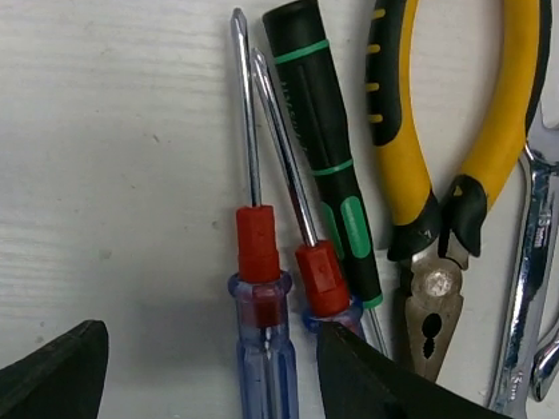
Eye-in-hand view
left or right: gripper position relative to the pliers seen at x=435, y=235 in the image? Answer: left
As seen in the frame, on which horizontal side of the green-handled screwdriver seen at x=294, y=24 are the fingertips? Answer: left
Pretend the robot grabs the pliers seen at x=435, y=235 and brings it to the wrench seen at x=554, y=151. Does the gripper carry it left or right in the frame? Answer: right
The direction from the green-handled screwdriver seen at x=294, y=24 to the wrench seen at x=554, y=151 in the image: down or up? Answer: down
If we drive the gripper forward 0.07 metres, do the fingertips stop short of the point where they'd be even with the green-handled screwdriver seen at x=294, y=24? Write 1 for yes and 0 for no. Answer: 0
